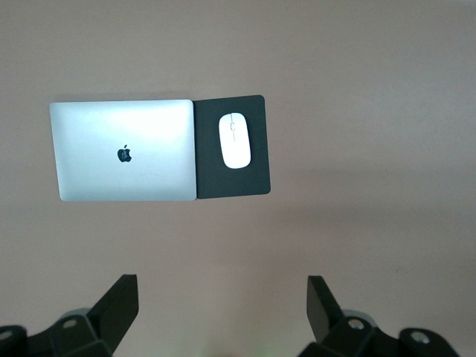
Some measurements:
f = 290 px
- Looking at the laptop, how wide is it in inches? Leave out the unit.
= 8.2
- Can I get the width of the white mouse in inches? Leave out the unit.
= 2.4
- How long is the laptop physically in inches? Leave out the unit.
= 11.9
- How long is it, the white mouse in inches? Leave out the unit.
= 4.5
